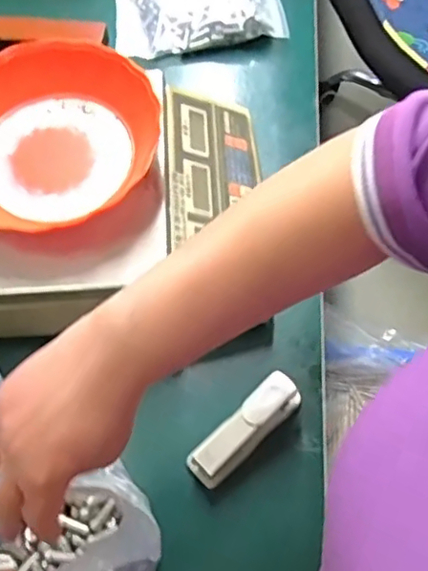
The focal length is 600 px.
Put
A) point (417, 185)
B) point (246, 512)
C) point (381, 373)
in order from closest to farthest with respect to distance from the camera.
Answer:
point (417, 185) < point (246, 512) < point (381, 373)

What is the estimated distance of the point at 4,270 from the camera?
53.4 cm

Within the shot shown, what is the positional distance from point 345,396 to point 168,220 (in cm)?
72.4

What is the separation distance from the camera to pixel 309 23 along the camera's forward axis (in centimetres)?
80.2

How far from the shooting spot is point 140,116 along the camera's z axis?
56.7 centimetres

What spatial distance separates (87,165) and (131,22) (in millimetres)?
349

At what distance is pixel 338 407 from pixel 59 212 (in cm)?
77.0

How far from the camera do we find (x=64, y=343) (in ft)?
1.07

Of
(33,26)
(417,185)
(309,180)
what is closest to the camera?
(417,185)

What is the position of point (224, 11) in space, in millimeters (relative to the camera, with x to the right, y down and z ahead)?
(12, -354, 791)

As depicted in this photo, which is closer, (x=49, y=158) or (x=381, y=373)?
(x=49, y=158)

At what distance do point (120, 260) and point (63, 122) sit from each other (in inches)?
6.66

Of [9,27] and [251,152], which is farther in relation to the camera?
[9,27]

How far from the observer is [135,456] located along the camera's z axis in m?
0.57

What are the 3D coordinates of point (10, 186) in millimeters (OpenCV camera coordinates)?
(-195, -95, 568)

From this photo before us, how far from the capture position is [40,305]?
1.801 feet

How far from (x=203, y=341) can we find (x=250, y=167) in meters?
0.37

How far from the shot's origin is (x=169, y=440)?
583 mm

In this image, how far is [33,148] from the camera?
59.1cm

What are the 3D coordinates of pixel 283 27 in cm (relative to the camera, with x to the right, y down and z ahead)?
(8.7, -32.9, 78.3)

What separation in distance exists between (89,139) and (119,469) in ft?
1.05

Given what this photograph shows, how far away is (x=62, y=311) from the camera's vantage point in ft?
1.84

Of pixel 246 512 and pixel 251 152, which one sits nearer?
pixel 246 512
